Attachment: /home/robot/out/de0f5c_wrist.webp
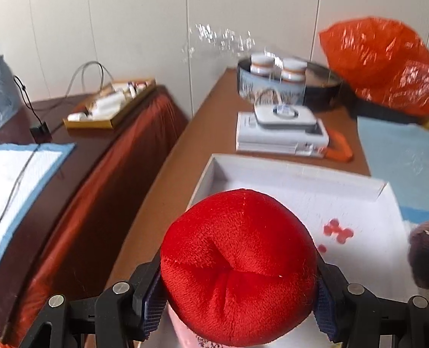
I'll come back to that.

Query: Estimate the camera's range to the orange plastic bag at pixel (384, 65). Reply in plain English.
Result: Maybe 368 mm.
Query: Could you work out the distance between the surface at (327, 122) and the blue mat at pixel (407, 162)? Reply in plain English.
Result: The distance is about 194 mm.
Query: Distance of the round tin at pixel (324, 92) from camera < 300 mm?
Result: No.
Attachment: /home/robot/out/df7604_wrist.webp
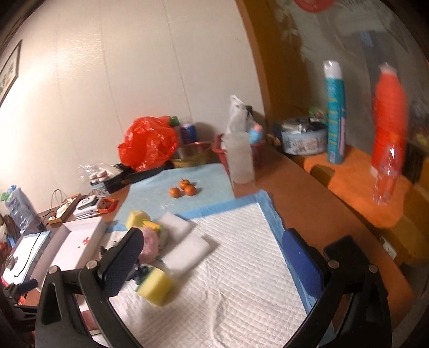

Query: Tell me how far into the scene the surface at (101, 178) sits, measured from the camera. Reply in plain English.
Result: That's 631 mm.
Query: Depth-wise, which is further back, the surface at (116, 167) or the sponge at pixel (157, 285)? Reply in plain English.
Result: The surface at (116, 167), I'd say.
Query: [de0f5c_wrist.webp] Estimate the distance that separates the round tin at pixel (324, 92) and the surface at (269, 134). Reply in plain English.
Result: I get 220 mm.
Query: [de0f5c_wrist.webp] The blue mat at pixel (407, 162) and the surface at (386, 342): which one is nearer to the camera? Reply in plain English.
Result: The closer one is the surface at (386, 342).
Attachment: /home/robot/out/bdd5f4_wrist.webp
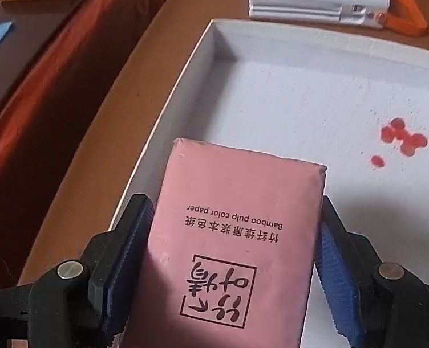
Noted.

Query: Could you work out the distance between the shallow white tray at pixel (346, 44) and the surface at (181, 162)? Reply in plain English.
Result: Looks like 228 mm.
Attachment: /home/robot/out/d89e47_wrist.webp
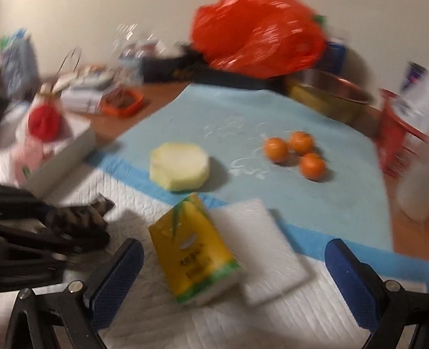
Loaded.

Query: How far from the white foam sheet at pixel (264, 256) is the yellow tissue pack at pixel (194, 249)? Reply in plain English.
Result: Just about 58 mm.
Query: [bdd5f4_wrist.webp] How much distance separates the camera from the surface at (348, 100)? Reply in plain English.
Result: Looks like 275 mm.
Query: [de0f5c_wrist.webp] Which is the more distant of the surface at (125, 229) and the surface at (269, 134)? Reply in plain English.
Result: The farther one is the surface at (125, 229).
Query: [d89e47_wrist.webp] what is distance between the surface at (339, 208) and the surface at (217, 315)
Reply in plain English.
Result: 180 mm or so.
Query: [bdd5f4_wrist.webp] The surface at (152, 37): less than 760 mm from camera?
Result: Yes.
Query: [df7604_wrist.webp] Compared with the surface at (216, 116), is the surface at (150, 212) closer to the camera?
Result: Yes.
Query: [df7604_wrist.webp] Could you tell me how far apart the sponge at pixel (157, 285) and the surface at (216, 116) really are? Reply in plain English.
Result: My estimate is 793 mm.
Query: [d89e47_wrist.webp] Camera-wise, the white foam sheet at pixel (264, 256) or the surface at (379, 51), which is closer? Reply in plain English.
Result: The white foam sheet at pixel (264, 256) is nearer the lens.
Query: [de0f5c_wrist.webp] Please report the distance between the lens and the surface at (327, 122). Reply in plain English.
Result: 447 mm.
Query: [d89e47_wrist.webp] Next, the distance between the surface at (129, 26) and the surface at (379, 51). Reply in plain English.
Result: It's about 780 mm.
